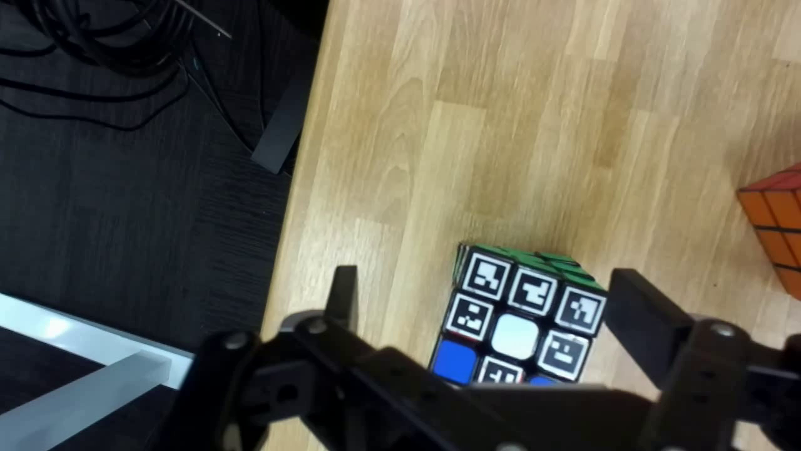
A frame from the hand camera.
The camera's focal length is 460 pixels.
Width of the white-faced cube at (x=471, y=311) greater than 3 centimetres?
nope
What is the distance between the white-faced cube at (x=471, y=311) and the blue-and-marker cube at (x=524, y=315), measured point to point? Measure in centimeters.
1.7 centimetres
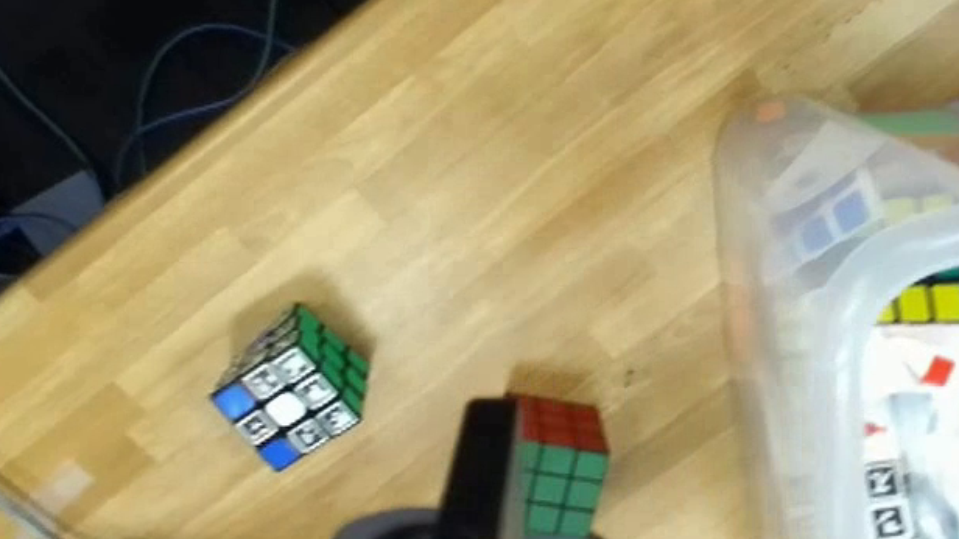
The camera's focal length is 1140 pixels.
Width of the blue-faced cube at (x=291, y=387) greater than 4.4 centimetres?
yep
